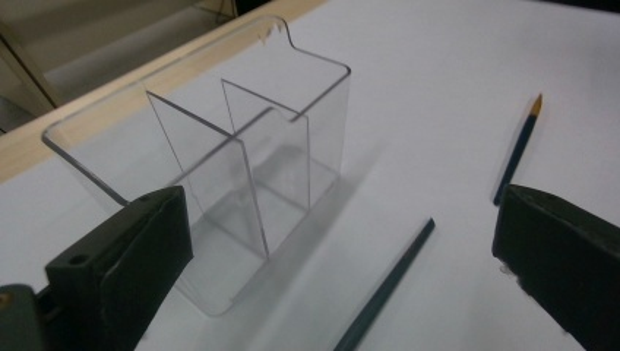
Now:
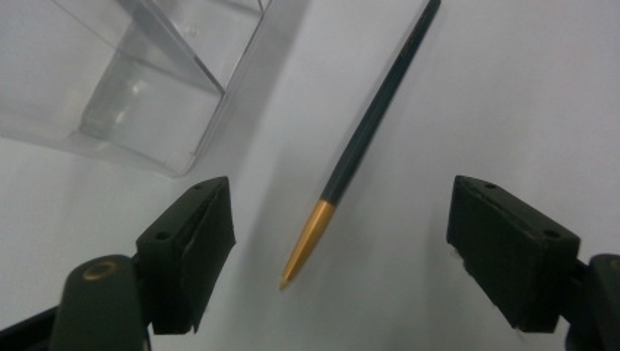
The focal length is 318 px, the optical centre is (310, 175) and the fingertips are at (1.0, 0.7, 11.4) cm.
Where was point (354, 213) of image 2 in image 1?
out of view
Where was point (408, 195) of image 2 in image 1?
out of view
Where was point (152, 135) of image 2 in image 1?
[205, 278]
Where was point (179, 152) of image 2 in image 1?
[220, 296]
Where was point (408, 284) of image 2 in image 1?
out of view
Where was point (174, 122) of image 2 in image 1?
[225, 272]
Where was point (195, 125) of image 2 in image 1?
[240, 277]
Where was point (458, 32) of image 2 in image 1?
[448, 249]
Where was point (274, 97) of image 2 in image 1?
[304, 269]
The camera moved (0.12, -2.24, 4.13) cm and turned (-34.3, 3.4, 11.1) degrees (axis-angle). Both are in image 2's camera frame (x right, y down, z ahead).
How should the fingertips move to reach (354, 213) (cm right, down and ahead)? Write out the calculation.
In image 1: out of view, so can't triangulate
Depth by eye ≈ 13.4 cm
Right of the camera = (x − centre x) × depth ÷ focal length = (354 − 310) × 13.4 ÷ 318 = 1.9 cm
Down from the camera = (y − centre y) × depth ÷ focal length = (213 − 175) × 13.4 ÷ 318 = 1.6 cm
From the fingertips = (right, down, depth) − fingertips = (1.9, 1.6, 13.4) − (1.0, 0.7, 11.4) = (0.9, 0.9, 2.0) cm
If I closed now, would that point be between the fingertips? no
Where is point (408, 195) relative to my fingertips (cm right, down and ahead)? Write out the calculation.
In image 1: out of view, so can't triangulate
Depth by eye ≈ 13.5 cm
Right of the camera = (x − centre x) × depth ÷ focal length = (408 − 310) × 13.5 ÷ 318 = 4.2 cm
Down from the camera = (y − centre y) × depth ÷ focal length = (195 − 175) × 13.5 ÷ 318 = 0.8 cm
From the fingertips = (right, down, depth) − fingertips = (4.2, 0.8, 13.5) − (1.0, 0.7, 11.4) = (3.2, 0.1, 2.1) cm
If I closed now, would that point be between the fingertips? no
